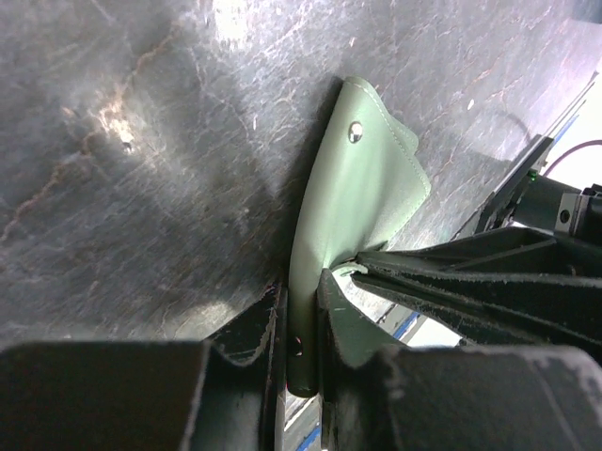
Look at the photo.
Estimate depth: the point at [507, 247].
In camera coordinates, the point at [507, 247] has a depth of 16.5 centimetres.
Find which of the point at [61, 301] and the point at [446, 218] lies farther from the camera.
Of the point at [61, 301] and the point at [446, 218], the one sitting further away is the point at [446, 218].
Need depth of the point at [362, 79] from the camera.
The z-distance from the camera to the point at [362, 79] is 12.4 centimetres.
Give me the range from the camera to the point at [134, 271].
The point at [134, 271] lies at roughly 9.6 centimetres from the camera.
In this picture, how far from the camera is the point at [15, 208]?
Along the camera's viewing axis, the point at [15, 208] is 6.9 centimetres out.
depth of the point at [290, 203]
The distance from the camera to the point at [290, 203] comes out to 13.3 centimetres.
How far is the point at [290, 203] located from the point at [134, 271]?
Measured point to point, the point at [290, 203] and the point at [134, 271] are 5.8 centimetres apart.
The point at [507, 247] to the point at [362, 79], how far?
The distance from the point at [507, 247] to the point at [362, 79] is 10.1 centimetres.
